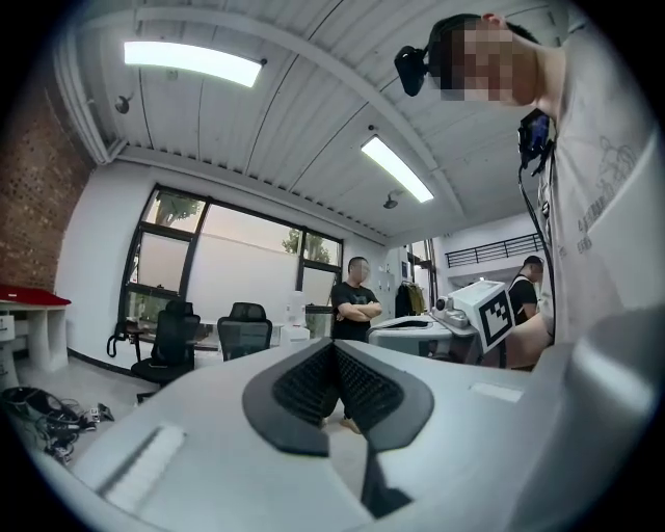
In this picture, how far from the camera is the spot at (418, 210)?

Around 2.69 m.

distance from camera to the spot at (447, 229)?

Around 2.84 m.

what depth is the spot at (442, 218) at

Around 2.84 m.

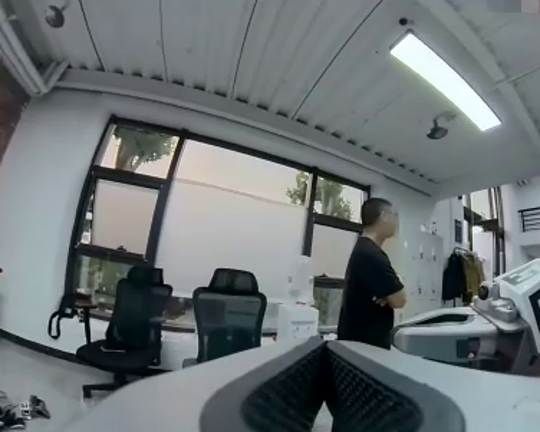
In this picture, how far from the camera is the spot at (273, 138)?

Around 2.60 m.

distance from camera to the spot at (178, 139)?

Around 2.58 m.

what depth is the spot at (455, 53) at

Around 1.07 m.

